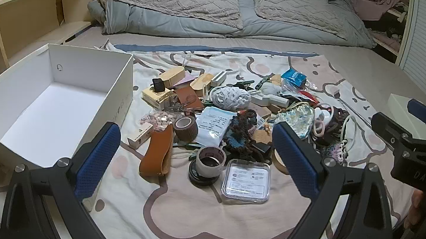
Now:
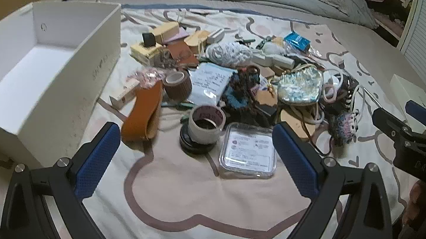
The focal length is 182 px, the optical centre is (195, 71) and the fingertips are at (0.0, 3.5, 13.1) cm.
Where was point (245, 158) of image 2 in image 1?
[243, 188]
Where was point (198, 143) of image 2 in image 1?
[204, 177]
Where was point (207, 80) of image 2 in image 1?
[211, 123]
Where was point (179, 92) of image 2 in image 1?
[187, 135]
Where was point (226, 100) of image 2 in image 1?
[227, 141]
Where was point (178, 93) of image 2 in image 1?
[187, 136]
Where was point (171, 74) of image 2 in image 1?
[180, 118]
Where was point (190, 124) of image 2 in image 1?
[197, 162]
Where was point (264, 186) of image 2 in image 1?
[259, 210]
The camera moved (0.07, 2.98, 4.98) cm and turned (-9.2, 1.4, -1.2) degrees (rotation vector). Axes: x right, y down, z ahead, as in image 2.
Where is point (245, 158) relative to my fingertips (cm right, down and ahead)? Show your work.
Match in image 1: (243, 188)
Lens distortion: too large to triangulate
Depth by eye ≈ 20.1 cm
Right of the camera ≈ 6.2 cm
Down from the camera ≈ 10.9 cm
Offset = (right, down, depth) − fingertips = (6.2, 10.9, 20.1) − (0.0, 3.5, 13.1) = (6.2, 7.4, 7.0) cm
Between the fingers? no
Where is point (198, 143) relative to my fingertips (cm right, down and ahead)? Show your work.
Match in image 1: (204, 177)
Lens distortion: too large to triangulate
Depth by eye ≈ 20.8 cm
Right of the camera ≈ 0.5 cm
Down from the camera ≈ 8.8 cm
Offset = (right, down, depth) − fingertips = (0.5, 8.8, 20.8) − (0.0, 3.5, 13.1) = (0.5, 5.3, 7.7) cm
Between the fingers? no
